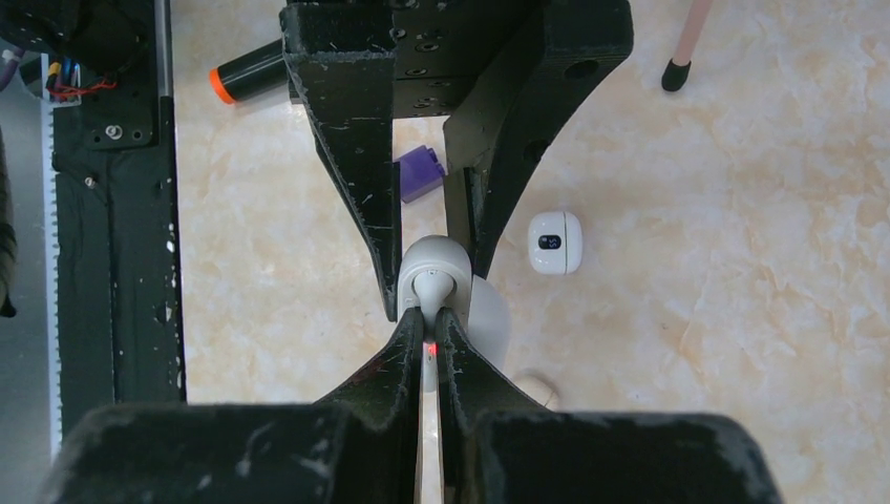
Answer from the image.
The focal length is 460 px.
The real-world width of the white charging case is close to 1.8 inches.
